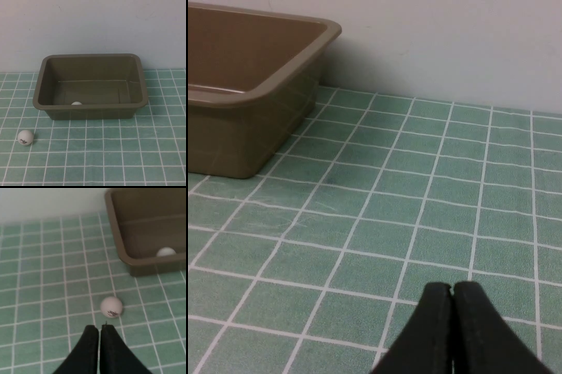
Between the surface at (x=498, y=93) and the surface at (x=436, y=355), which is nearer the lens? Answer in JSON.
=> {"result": "surface at (x=436, y=355)"}
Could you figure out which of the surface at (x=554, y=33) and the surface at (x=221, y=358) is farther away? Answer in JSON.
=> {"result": "surface at (x=554, y=33)"}
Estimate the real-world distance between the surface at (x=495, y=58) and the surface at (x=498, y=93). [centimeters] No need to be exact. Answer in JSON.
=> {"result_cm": 5}
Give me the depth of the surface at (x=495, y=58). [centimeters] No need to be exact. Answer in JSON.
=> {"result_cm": 55}
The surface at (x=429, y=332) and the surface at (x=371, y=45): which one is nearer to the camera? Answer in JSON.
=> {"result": "surface at (x=429, y=332)"}
